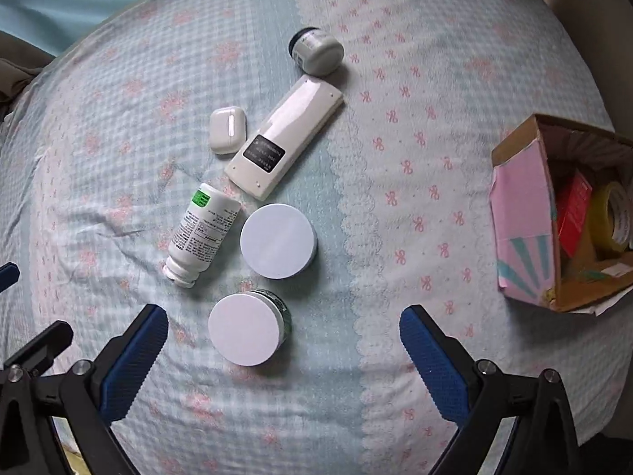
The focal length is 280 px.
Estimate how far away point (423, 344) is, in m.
0.090
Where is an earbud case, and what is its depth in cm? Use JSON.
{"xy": [228, 130], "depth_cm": 29.7}
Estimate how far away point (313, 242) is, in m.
0.246
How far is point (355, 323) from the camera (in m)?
0.263
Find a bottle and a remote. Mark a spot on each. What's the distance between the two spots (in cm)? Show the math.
Bottle: at (202, 233), depth ≈ 26.7 cm
Remote: at (286, 137), depth ≈ 27.8 cm
Gap across the image ≈ 13.1 cm
Depth gap = 27.8 − 26.7 = 1.1 cm
Distance = √(gap across the image² + depth gap²) = √(13.1² + 1.1²) = 13.1 cm
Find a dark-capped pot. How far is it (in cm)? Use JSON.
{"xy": [316, 50], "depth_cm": 25.0}
